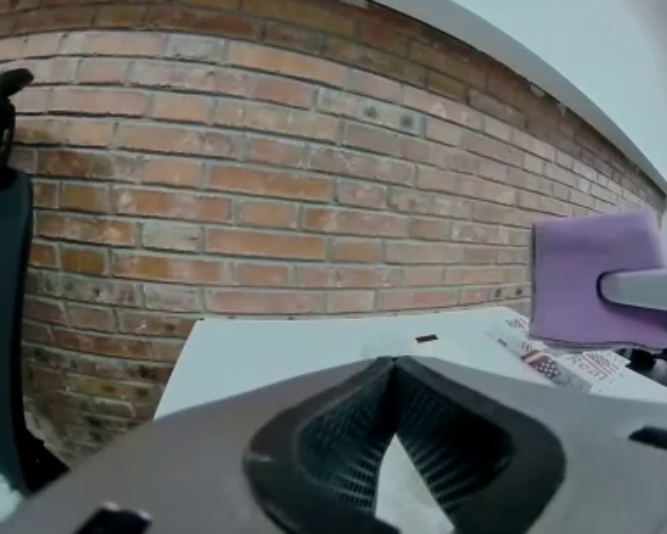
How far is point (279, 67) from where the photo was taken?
426 mm

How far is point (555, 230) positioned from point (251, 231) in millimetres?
480

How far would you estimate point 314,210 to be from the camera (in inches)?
20.52

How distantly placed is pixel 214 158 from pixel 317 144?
19.5 centimetres

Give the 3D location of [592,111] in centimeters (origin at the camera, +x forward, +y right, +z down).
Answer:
(50.8, 82.8, -49.6)

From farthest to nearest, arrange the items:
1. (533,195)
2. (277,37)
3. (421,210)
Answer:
(533,195) > (421,210) > (277,37)

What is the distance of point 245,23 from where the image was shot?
0.38 metres

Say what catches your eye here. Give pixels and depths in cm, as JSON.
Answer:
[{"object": "cloth", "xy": [601, 277], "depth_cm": 14.9}]

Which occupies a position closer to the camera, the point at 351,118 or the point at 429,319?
the point at 351,118

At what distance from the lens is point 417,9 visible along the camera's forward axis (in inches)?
14.55

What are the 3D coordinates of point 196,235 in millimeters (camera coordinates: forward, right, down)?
(485, -257, -54)

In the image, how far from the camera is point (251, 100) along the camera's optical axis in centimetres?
43.6

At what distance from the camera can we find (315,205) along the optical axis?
1.704 feet

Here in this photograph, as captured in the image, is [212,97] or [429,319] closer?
[212,97]

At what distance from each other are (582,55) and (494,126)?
39.5cm

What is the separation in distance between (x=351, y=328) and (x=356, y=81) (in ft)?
1.70

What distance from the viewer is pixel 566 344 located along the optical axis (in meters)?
0.17

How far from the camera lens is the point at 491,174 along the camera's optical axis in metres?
0.59
